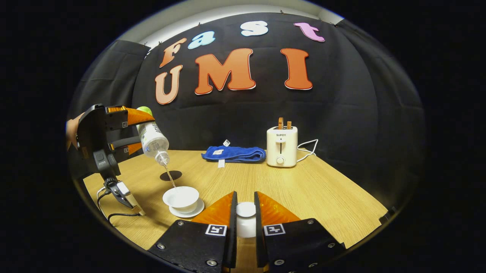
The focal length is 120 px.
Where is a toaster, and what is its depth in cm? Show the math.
Position in the image: (281, 147)
Edges: (266, 141), (297, 143)
Apparent size = √((297 - 266)² + (143 - 141)²) = 31 px
Physical size ≈ 11.7 cm
Depth = focal length · physical size / apparent size = 120 · 11.7 / 31 = 45.3 cm
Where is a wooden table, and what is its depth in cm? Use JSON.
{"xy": [303, 189], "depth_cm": 27.8}
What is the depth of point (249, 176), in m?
0.407
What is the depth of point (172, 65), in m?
0.635
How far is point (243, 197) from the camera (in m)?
0.282
